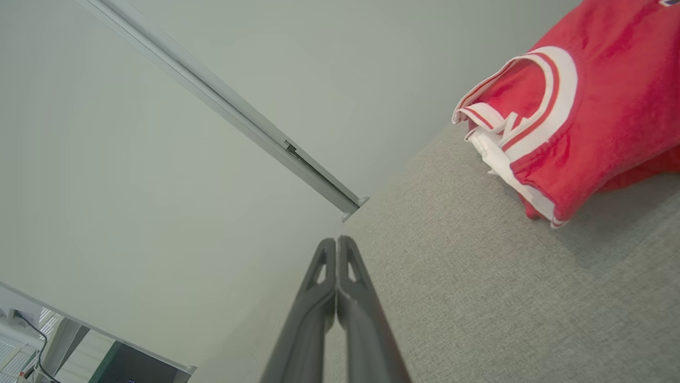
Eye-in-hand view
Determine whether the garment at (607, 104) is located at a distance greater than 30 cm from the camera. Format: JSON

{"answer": false}

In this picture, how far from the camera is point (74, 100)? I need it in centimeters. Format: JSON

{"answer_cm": 67.8}

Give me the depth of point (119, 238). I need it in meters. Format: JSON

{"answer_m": 0.837}

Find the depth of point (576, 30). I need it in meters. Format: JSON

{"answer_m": 0.210}

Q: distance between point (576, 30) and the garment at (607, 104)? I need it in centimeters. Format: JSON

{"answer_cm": 8.5}

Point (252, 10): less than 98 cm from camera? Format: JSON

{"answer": true}

